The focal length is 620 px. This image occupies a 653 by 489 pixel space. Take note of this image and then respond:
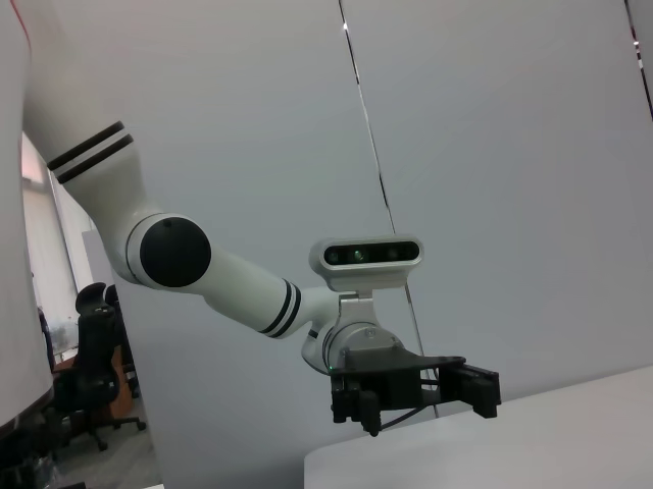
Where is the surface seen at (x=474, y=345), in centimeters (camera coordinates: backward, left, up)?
(-89.9, -20.5, -14.5)

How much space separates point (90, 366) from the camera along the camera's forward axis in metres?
4.98

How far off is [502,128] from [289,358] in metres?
0.45

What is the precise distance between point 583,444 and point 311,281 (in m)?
0.40

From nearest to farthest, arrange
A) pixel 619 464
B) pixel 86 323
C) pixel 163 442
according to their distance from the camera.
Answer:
pixel 619 464
pixel 163 442
pixel 86 323

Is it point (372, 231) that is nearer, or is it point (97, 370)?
point (372, 231)

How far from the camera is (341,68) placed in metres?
0.88

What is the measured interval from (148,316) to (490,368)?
494mm

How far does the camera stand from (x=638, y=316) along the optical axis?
898 mm

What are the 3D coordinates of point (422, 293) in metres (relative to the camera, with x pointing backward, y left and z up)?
(-0.896, -0.130, -0.070)

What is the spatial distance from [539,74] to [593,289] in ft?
1.05

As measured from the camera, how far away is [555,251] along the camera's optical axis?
896mm

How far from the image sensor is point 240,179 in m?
0.88

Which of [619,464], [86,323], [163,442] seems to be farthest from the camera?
[86,323]

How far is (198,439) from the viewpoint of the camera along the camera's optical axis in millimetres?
872

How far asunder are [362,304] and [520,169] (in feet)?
1.39

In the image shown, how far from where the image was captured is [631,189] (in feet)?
2.94

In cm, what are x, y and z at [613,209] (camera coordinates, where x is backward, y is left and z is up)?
(-89.7, -40.3, 5.3)

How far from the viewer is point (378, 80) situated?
88.2 centimetres

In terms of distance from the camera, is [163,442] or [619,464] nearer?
[619,464]

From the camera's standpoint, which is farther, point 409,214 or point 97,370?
point 97,370

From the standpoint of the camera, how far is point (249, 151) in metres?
0.88

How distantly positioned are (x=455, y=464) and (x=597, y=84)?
1.866 feet
